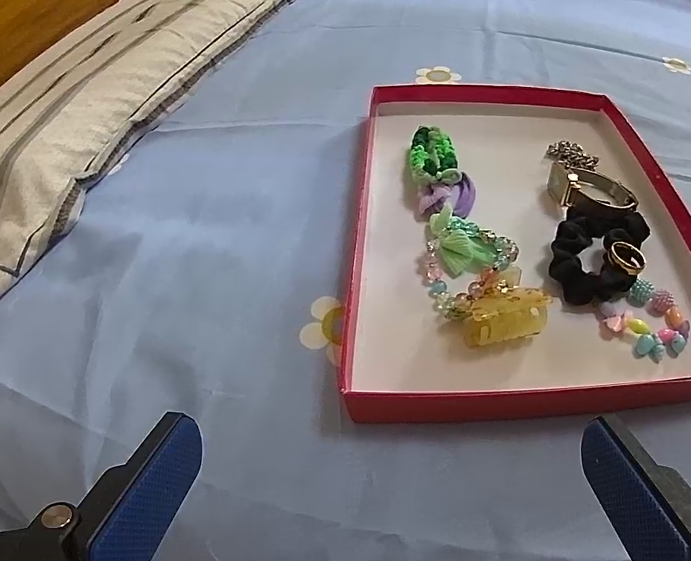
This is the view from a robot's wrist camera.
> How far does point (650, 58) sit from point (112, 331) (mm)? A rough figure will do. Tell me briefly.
Roughly 620mm in a straight line.
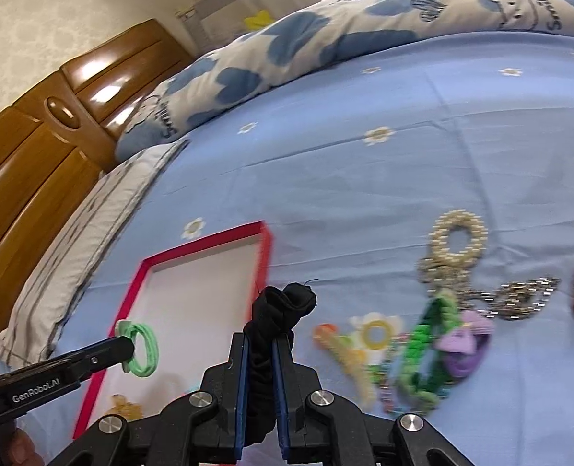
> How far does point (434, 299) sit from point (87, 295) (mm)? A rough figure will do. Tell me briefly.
Roughly 595mm in a straight line.
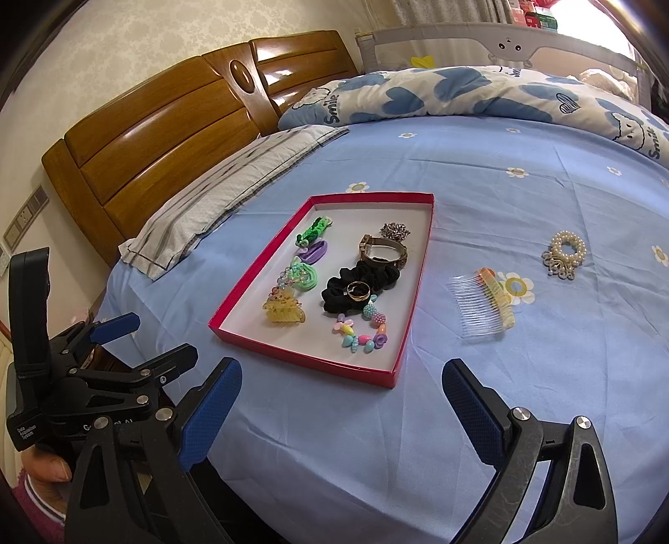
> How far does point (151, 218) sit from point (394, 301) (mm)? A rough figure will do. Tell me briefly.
Roughly 805mm in a straight line.
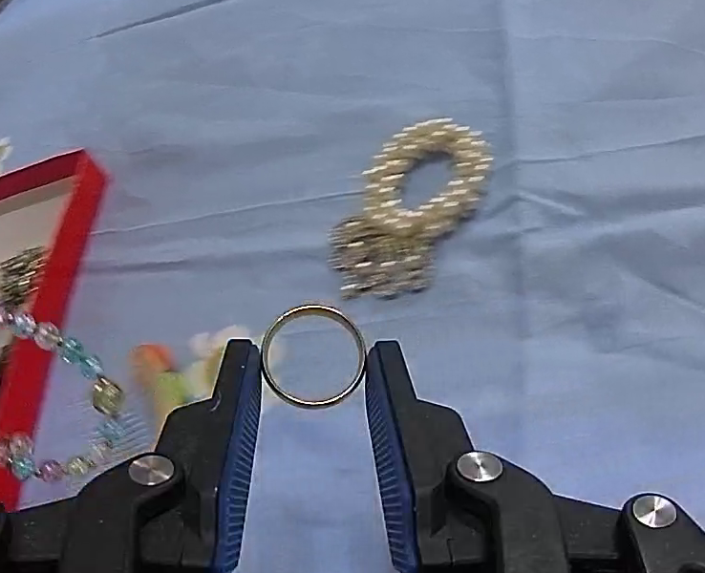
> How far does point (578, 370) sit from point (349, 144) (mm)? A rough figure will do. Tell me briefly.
Roughly 156mm in a straight line.
